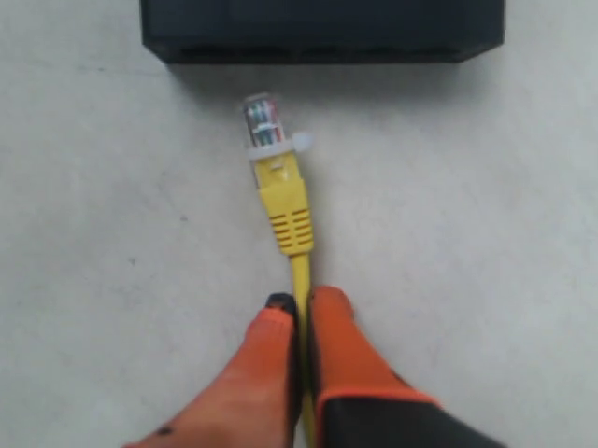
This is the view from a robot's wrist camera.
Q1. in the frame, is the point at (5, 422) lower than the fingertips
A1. yes

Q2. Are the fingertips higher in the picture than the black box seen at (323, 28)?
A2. no

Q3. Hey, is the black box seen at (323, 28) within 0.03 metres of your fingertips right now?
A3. no

